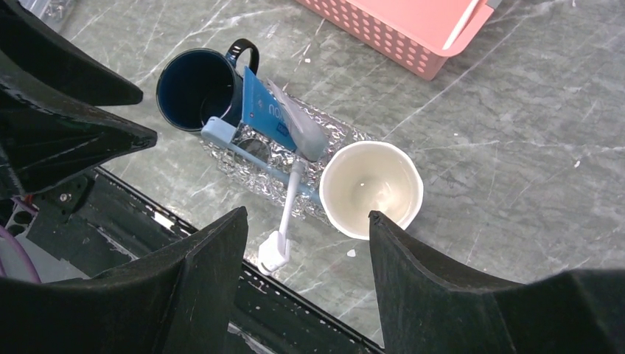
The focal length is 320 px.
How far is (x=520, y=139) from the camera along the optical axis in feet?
1.168

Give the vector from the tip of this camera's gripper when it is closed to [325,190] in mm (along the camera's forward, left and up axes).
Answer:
(120, -12, 6)

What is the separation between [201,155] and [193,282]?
352mm

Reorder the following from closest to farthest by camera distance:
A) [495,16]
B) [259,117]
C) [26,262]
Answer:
[259,117]
[495,16]
[26,262]

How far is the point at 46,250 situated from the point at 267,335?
1.065 feet

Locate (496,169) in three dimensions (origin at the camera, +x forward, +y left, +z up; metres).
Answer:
(0.356, -0.199, 0.006)

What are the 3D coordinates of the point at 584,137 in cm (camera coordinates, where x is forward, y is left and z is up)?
(34.6, -29.1, 4.2)

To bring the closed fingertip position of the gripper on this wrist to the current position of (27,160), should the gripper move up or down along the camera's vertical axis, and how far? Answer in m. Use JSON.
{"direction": "up", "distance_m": 0.027}

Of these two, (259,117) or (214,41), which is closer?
(259,117)

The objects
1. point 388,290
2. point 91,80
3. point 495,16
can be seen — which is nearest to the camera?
point 388,290

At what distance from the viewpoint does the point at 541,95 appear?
35.8cm

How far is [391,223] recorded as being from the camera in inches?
4.68

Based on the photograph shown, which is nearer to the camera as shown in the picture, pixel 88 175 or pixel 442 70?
pixel 442 70

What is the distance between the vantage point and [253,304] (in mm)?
378

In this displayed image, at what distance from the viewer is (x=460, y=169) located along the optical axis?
362 millimetres

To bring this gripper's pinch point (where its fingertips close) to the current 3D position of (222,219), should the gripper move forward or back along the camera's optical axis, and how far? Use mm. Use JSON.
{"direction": "back", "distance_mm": 21}

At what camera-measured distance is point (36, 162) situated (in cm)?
17.2

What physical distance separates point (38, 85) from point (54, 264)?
1.270 feet

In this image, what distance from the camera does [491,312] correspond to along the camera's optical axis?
0.153 ft

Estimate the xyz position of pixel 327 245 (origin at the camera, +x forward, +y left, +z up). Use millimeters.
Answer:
(374, -11, -82)

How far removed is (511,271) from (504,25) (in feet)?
0.925

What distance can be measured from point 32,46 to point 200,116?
0.734 ft

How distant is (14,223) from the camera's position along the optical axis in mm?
433

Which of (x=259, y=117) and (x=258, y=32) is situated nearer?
(x=259, y=117)

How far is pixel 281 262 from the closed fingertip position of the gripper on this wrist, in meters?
0.092

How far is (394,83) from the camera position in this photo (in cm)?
38.6

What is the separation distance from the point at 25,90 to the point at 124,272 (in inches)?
4.73
